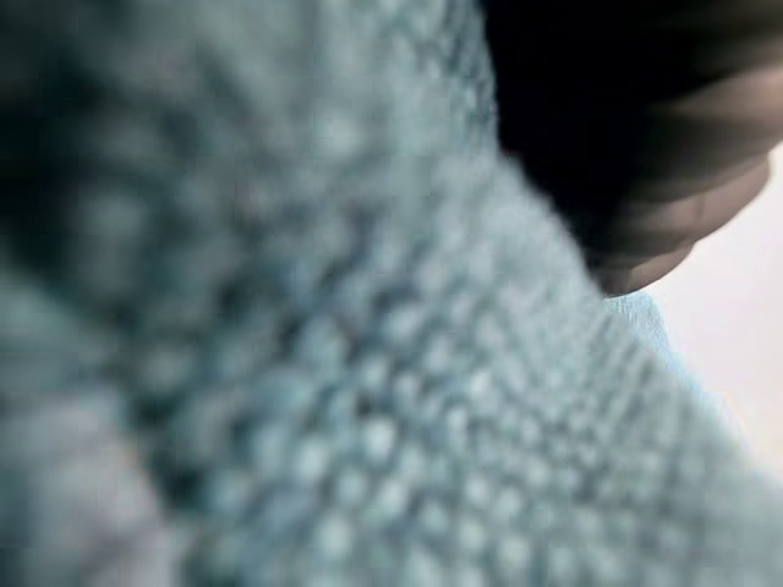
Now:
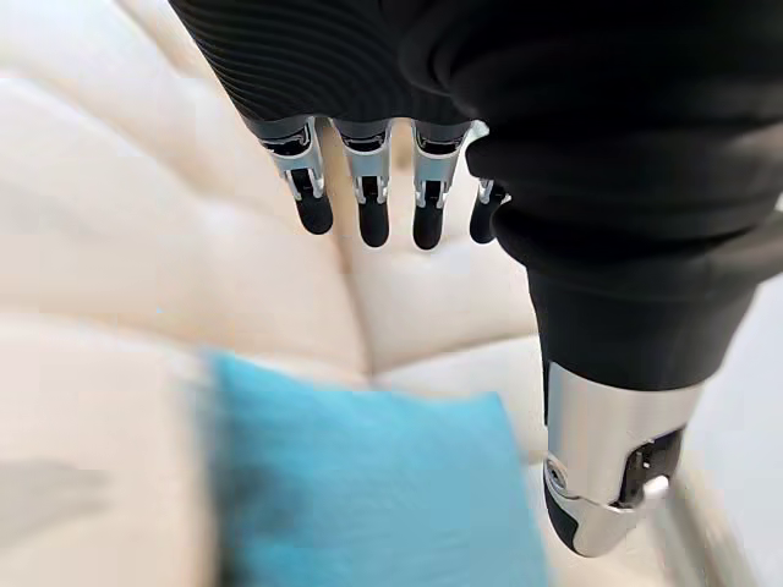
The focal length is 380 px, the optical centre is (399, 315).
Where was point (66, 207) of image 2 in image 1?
out of view
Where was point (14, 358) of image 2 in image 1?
out of view
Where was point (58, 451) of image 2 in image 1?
out of view
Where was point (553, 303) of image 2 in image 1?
on the gripper
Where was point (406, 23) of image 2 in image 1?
moved
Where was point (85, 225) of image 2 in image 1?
out of view
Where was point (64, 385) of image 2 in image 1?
out of view
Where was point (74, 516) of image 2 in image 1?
out of view
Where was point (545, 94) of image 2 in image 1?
on the gripper
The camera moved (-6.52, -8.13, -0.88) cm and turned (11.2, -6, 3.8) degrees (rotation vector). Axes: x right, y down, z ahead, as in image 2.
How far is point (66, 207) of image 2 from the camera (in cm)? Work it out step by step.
Match in image 1: out of view, so can't triangulate
Estimated depth ≈ 25.2 cm
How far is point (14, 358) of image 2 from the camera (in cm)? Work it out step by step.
Match in image 1: out of view, so can't triangulate
Estimated depth ≈ 19.3 cm
